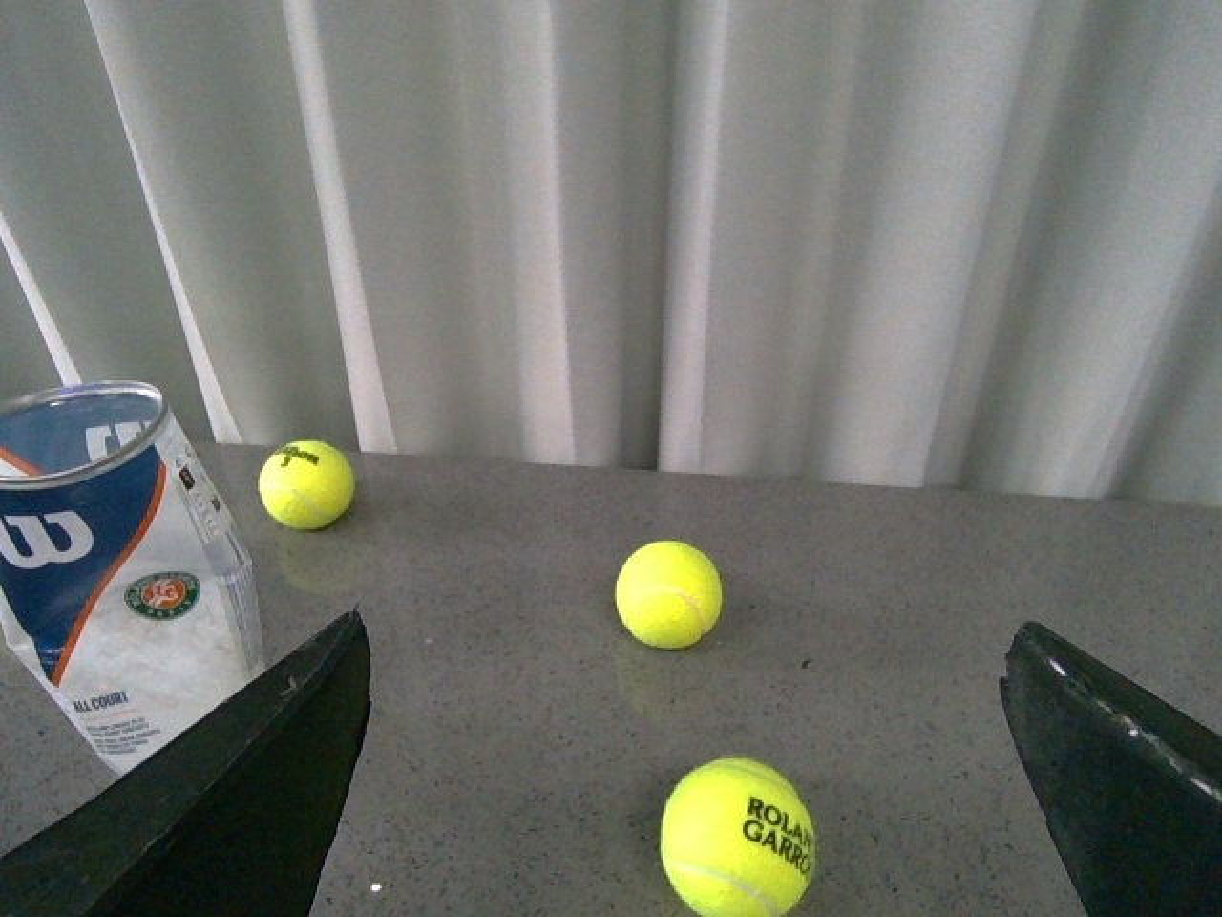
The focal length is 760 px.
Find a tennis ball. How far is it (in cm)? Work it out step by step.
Pixel: (736, 820)
Endpoints: (661, 837), (814, 837)
Size in pixels = 814 - 661 = 153 px
Real size ~ 6.4 cm
Depth = focal length * real size / size in pixels = 760 * 6.4 / 153 = 31.8 cm
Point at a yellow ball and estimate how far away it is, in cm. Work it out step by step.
Pixel: (308, 486)
Endpoints: (306, 442), (306, 528)
Size in pixels = 528 - 442 = 86 px
Real size ~ 6.7 cm
Depth = focal length * real size / size in pixels = 760 * 6.7 / 86 = 59.2 cm
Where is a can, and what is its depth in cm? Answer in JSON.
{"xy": [128, 606], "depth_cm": 30.2}
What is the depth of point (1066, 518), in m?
0.626
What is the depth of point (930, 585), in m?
0.549
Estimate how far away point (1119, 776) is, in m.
0.079
